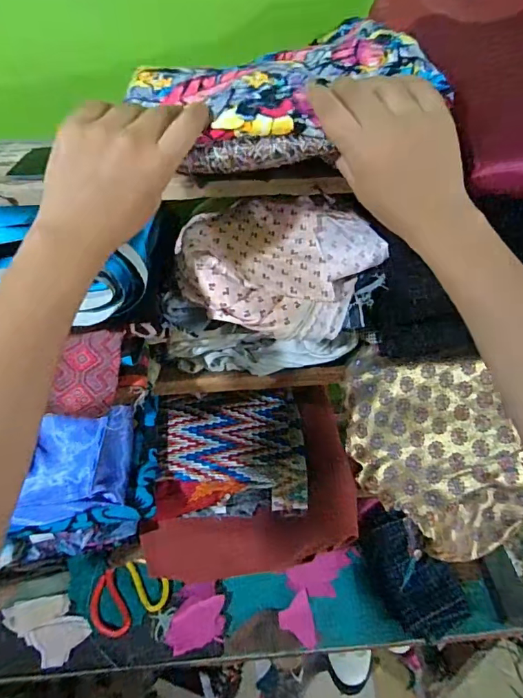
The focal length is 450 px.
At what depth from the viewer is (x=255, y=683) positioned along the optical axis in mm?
1120

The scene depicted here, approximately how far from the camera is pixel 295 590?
2.578ft

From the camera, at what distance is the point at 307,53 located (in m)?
0.398

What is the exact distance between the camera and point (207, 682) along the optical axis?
1138mm

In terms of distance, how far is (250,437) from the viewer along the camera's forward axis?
602 mm

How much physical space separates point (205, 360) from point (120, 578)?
19.35 inches

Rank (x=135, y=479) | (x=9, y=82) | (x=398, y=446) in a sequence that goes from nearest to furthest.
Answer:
(x=398, y=446), (x=135, y=479), (x=9, y=82)

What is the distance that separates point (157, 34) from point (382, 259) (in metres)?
0.671

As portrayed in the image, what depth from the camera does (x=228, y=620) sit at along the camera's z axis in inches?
29.43

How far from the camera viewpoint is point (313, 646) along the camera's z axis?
72.7 cm

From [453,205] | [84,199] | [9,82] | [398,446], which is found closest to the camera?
[84,199]

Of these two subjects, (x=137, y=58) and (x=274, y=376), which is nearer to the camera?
(x=274, y=376)

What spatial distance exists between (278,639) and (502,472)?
0.520 metres

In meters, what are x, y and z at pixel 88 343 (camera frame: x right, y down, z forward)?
(-0.156, -0.005, 0.404)

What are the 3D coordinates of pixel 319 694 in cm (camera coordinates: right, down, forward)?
(14.3, 84.6, 110.1)

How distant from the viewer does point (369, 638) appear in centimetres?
73.7

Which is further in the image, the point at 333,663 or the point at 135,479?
the point at 333,663

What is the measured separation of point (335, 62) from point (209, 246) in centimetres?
18.1

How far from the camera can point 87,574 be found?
76.5cm

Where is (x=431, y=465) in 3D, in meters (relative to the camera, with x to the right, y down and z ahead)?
(0.164, 0.112, 0.432)

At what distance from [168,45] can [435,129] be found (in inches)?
27.60

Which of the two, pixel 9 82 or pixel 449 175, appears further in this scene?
pixel 9 82

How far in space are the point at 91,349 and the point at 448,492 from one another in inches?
14.01
